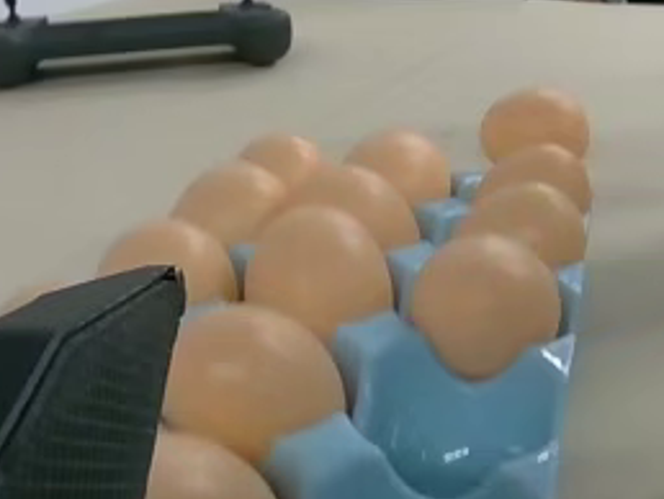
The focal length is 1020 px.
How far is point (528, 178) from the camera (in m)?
0.340
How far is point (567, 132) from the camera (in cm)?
37.3
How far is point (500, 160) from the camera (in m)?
0.353
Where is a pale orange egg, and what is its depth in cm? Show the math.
Location: (315, 271)
Edges: (261, 240), (392, 305)
Size in the image = sqrt((392 - 261)^2 + (305 - 240)^2) = 146 px
Physical size ≈ 3.9 cm
Depth = focal length * physical size / size in the image = 1020 * 3.9 / 146 = 27.2 cm
